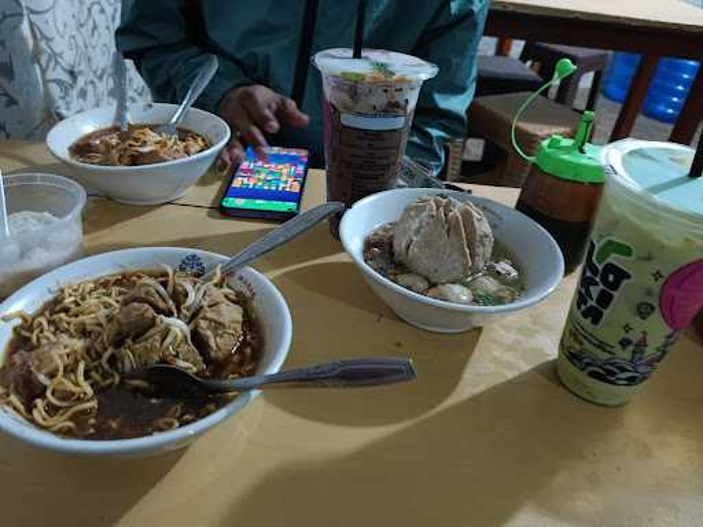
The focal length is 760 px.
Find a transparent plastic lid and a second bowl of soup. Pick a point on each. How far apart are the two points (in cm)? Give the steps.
Transparent plastic lid: at (374, 66), depth ≈ 58.6 cm
Second bowl of soup: at (449, 257), depth ≈ 55.8 cm
Difference across the image ≈ 15.8 cm
Depth difference = 58.6 - 55.8 = 2.8 cm
Total distance = sqrt(difference across the image^2 + depth difference^2) = sqrt(15.8^2 + 2.8^2) = 16.0 cm
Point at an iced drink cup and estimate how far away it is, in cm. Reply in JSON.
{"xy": [367, 118], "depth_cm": 58.6}
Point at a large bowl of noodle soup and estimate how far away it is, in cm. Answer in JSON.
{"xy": [140, 174], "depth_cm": 63.8}
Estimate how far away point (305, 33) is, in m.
0.866
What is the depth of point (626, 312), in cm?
47.3
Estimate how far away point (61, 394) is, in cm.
46.1
